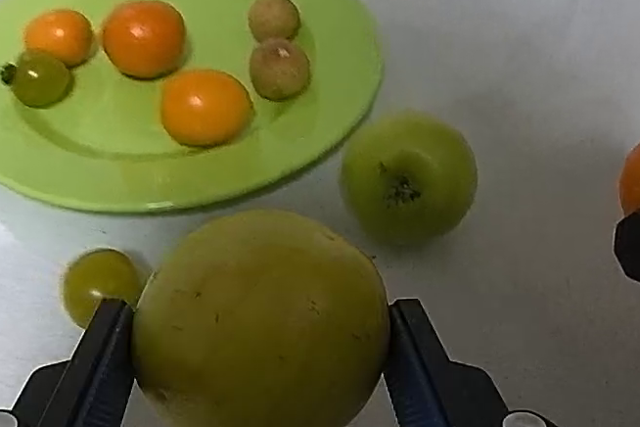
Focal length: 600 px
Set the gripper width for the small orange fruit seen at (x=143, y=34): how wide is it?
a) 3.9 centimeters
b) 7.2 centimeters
a
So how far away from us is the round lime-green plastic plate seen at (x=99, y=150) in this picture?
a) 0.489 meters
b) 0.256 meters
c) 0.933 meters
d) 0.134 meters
b
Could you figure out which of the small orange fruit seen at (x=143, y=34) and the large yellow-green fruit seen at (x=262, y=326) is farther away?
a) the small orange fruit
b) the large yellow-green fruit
a
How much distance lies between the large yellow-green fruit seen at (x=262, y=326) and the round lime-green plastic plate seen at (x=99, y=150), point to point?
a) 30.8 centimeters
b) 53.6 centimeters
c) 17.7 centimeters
c
